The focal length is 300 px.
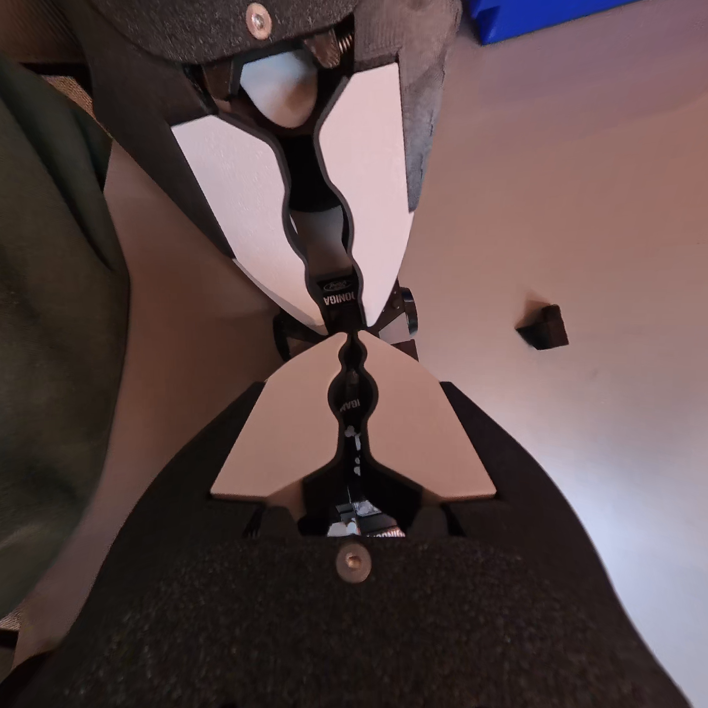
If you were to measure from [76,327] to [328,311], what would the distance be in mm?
133

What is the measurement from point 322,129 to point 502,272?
14.1 cm

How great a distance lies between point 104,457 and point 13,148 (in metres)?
0.17

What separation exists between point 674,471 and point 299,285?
0.26 metres

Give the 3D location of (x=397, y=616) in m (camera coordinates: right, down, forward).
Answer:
(0.006, 0.039, 0.044)

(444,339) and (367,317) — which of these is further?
(444,339)

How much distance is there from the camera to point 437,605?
4.5 centimetres

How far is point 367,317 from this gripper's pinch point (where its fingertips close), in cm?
1.3

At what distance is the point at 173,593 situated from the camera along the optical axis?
0.05 metres

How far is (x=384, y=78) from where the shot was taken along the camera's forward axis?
0.08 metres

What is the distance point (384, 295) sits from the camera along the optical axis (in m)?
0.13

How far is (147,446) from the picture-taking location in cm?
18.8

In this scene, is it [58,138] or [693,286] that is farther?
[693,286]

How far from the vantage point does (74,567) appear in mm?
190

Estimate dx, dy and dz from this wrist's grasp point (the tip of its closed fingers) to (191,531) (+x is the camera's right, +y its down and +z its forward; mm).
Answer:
(-31, 43, -87)

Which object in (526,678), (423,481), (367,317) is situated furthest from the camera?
(367,317)

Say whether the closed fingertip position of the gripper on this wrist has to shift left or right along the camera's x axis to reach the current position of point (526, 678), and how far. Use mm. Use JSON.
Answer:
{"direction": "right", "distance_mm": 22}

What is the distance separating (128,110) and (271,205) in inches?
1.66

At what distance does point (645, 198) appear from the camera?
184mm

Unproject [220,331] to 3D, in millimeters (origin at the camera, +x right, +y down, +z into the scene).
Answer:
(-83, -14, 186)

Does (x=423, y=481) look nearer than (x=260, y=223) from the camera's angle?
Yes

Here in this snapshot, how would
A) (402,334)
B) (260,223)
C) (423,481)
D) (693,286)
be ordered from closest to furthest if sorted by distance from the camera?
(423,481), (260,223), (402,334), (693,286)

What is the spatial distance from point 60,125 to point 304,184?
13.8 centimetres

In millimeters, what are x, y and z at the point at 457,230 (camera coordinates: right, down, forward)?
(64, -76, 184)

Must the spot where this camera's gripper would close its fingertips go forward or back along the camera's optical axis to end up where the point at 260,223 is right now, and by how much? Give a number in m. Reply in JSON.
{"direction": "back", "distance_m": 0.041}

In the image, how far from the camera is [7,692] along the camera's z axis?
17.7 cm

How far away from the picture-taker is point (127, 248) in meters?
0.18
